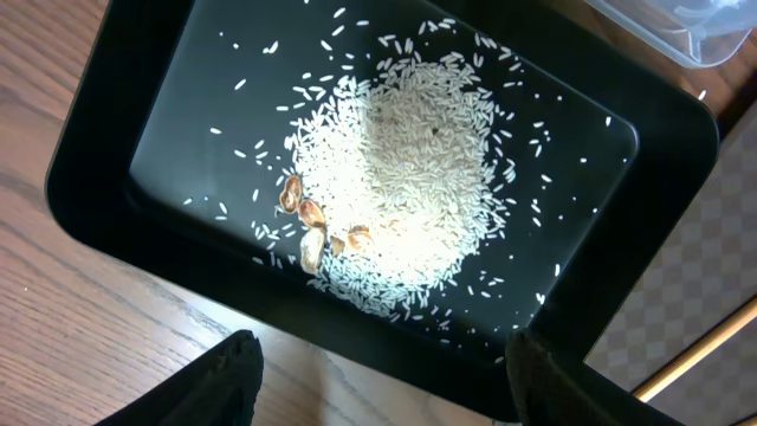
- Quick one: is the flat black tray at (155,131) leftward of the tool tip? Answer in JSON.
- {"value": true}
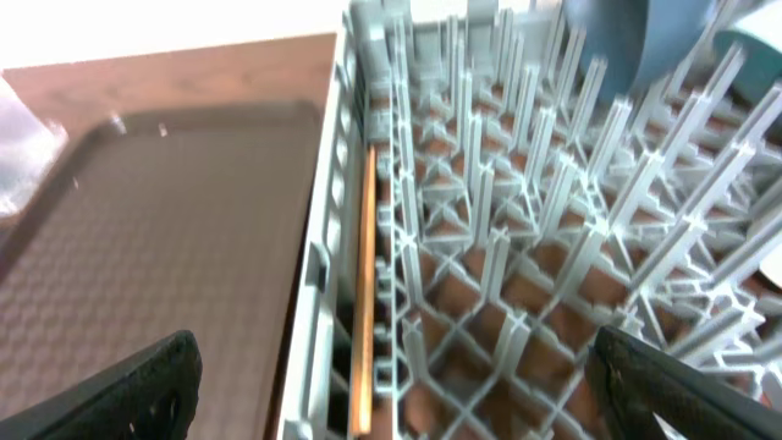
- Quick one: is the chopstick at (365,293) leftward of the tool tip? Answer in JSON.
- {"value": true}
